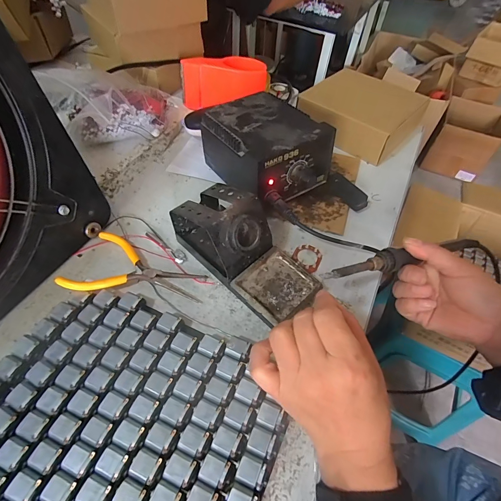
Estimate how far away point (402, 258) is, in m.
0.305
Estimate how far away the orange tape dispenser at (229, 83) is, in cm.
53.9
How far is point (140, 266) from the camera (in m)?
0.321
